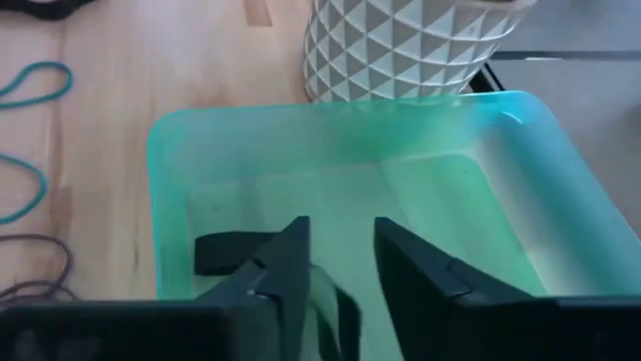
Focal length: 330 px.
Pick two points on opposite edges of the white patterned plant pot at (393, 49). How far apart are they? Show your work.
Real size ≈ 12.5 cm
Edges: (304, 50), (494, 50)
Apparent size = 494 - 304 = 190 px
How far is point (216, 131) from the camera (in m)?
0.173
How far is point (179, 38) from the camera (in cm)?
27.0
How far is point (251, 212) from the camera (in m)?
0.212
